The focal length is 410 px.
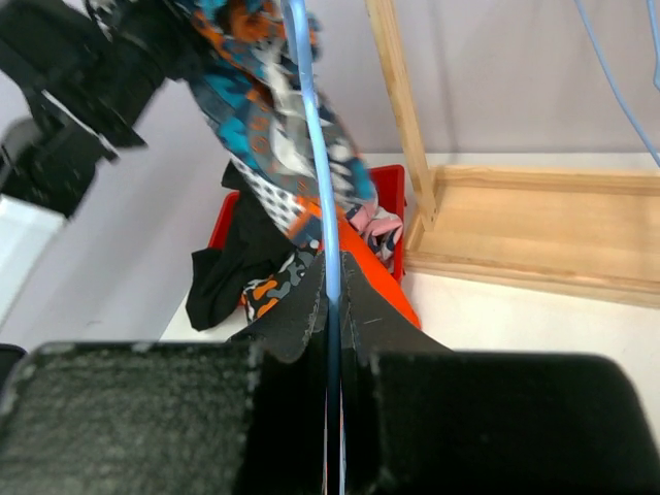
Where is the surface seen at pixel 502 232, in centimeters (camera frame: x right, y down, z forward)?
(31.0, 1.0, 77.4)

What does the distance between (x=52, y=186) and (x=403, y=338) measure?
346mm

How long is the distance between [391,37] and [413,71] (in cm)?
28.6

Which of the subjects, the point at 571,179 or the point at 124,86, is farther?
the point at 571,179

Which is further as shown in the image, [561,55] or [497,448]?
[561,55]

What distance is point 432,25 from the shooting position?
2.319ft

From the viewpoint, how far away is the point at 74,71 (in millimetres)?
304

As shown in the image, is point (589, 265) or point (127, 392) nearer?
point (127, 392)

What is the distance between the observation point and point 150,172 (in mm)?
877

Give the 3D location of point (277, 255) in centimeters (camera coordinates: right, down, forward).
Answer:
(-11.0, 4.8, 73.0)

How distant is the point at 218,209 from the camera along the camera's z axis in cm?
106.0

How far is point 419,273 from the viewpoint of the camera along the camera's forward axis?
78.5cm

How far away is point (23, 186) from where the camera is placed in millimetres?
312

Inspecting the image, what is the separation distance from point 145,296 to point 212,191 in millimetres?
312

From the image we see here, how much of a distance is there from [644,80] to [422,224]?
1.387 feet

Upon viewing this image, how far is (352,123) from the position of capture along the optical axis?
941 millimetres

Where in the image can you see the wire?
(319, 155)

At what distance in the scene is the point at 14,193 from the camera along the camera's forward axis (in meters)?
0.311
